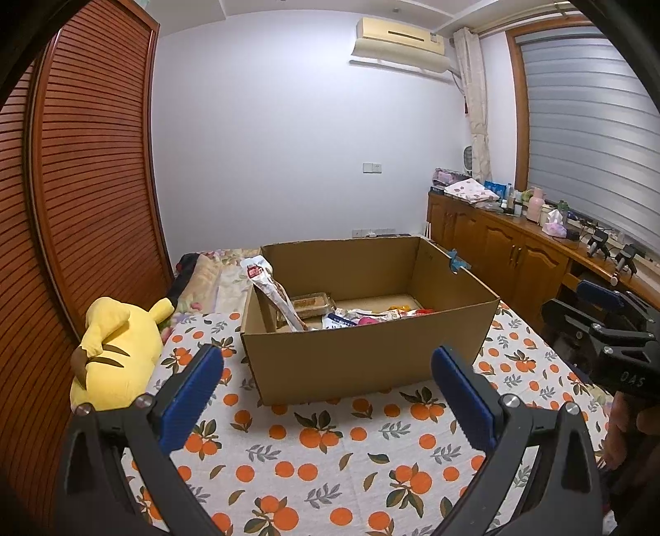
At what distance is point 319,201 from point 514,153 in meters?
1.724

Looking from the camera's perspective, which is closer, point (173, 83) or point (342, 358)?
point (342, 358)

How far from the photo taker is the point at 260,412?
0.269 m

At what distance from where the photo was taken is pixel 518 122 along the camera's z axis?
1273mm

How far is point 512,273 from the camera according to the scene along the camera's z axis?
1.303m

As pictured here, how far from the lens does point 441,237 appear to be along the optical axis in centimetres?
213.5

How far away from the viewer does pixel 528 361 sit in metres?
0.305

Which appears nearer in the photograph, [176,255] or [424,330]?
[424,330]

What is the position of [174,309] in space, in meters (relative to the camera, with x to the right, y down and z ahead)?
(-0.506, 0.116, 0.721)

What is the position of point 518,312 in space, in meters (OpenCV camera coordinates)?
(1.210, 0.245, 1.271)

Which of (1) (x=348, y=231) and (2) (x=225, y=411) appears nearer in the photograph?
(2) (x=225, y=411)

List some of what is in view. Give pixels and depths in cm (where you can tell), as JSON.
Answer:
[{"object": "open cardboard box", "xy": [359, 363], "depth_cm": 26.0}, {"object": "slatted wooden wardrobe", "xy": [83, 186]}, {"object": "tall red-and-white pouch", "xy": [272, 297], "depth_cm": 33.2}, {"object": "yellow plush toy", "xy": [116, 355]}, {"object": "orange-print cloth", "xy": [314, 454], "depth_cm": 22.1}]

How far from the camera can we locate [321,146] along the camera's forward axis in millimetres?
1886

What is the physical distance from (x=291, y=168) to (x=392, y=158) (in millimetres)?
884

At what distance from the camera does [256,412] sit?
0.878ft

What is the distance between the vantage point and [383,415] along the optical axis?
0.265 m

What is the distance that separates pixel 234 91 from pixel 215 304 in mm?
1721

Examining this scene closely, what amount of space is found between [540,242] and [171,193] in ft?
8.836
